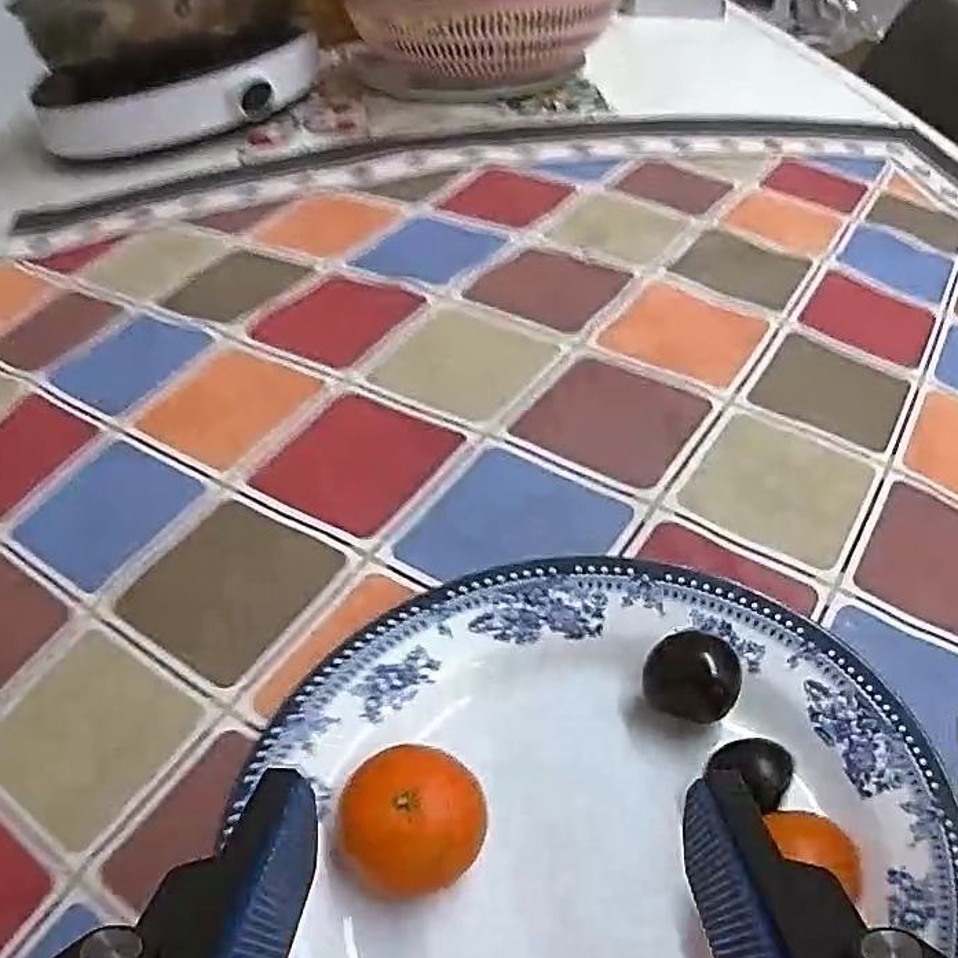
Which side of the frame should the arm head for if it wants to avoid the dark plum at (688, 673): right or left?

Left

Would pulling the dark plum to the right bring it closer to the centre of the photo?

No

